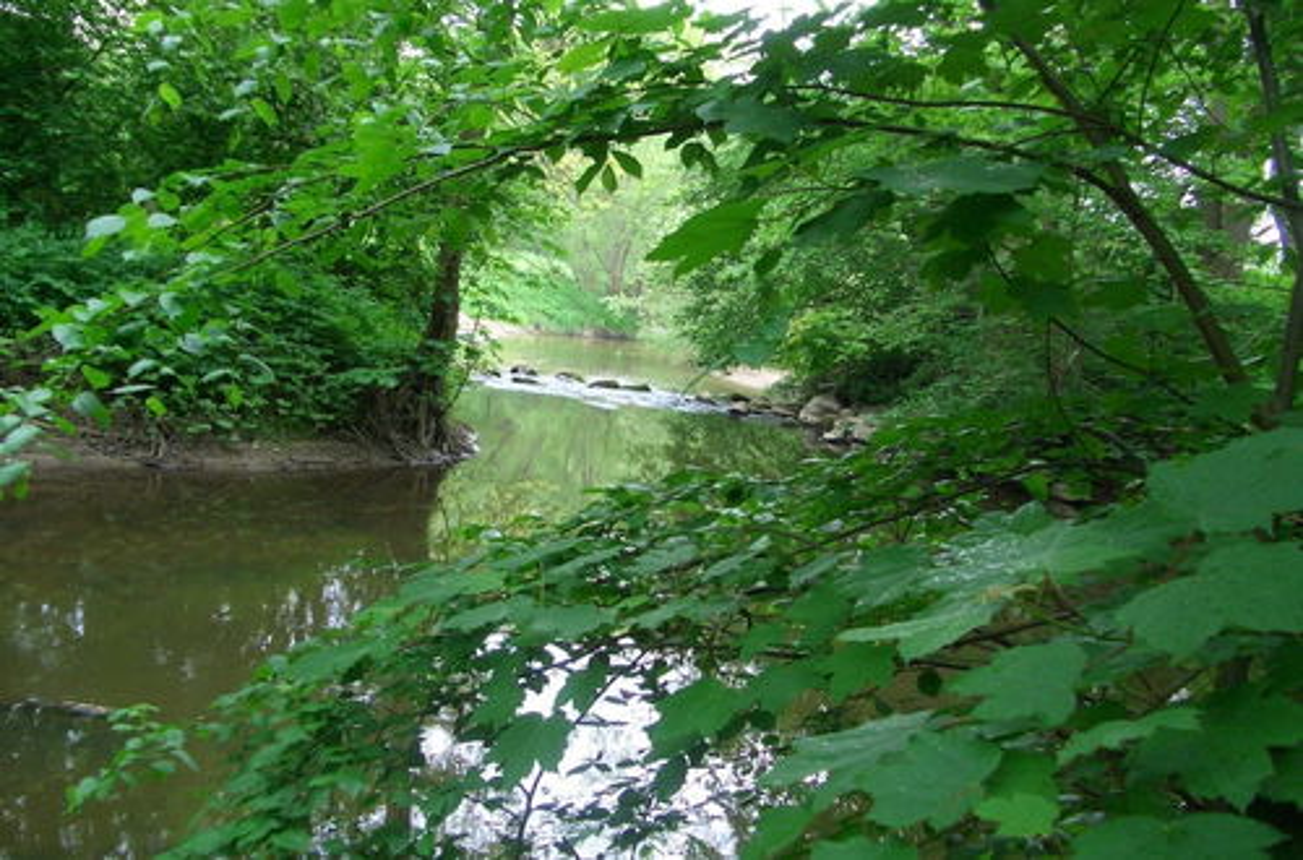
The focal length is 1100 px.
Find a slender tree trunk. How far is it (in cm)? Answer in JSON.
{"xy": [1140, 217], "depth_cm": 436.3}
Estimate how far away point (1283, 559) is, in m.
3.224
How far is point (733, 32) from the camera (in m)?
4.086
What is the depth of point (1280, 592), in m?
3.193
